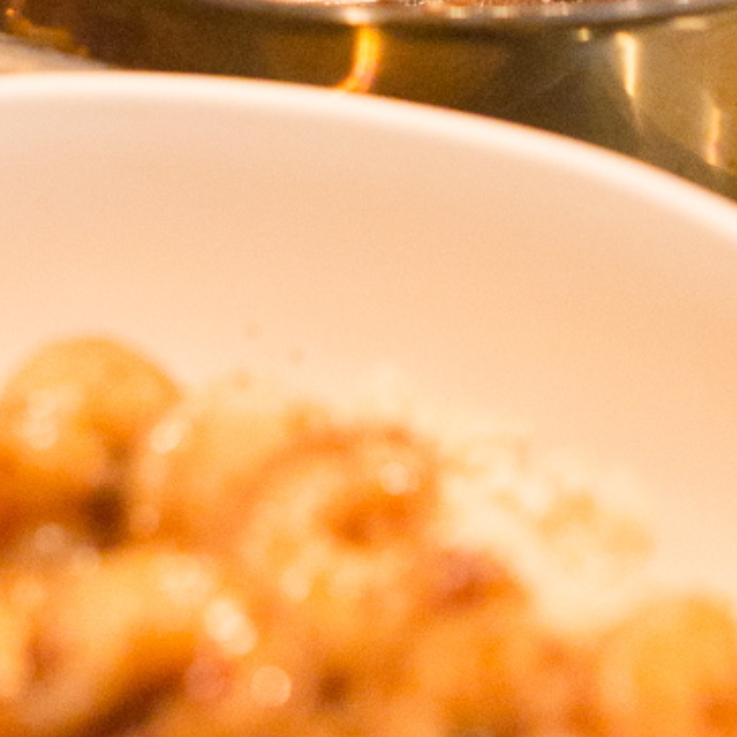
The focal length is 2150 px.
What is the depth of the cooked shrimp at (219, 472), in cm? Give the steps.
Endpoints: (258, 383), (139, 538)
Physical size ≈ 3.5 cm
Apparent size = √((258 - 139)² + (538 - 383)²) = 195 px
Distance from the camera = focal length × physical size / apparent size = 2150 × 3.5 / 195 = 38.6 cm
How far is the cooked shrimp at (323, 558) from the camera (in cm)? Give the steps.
Endpoints: (337, 425), (337, 668)
Physical size ≈ 4.1 cm
Apparent size = 668 - 425 = 243 px
Distance from the camera = focal length × physical size / apparent size = 2150 × 4.1 / 243 = 36.3 cm
